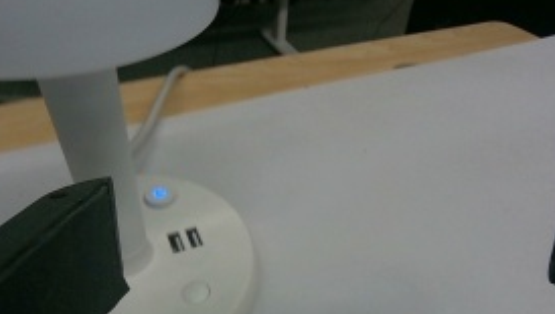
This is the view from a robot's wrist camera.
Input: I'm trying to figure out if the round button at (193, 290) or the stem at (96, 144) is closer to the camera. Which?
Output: stem
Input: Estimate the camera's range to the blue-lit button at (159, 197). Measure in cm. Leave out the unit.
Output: 22.1
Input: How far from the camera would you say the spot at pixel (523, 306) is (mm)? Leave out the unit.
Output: 222
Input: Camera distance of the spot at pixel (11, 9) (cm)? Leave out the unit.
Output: 9.3
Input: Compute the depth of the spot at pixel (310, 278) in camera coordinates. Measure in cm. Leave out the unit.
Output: 22.6
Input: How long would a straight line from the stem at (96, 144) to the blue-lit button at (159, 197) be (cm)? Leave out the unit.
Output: 7.9
